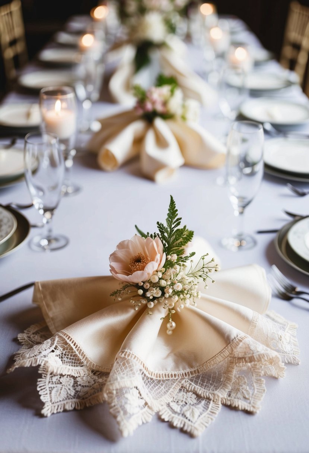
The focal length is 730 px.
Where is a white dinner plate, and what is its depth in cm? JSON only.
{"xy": [261, 81], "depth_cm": 288.2}
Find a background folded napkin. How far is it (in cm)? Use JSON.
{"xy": [155, 145], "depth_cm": 200.4}
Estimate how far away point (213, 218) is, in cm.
178.4
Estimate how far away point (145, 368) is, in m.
1.29
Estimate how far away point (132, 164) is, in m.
2.09
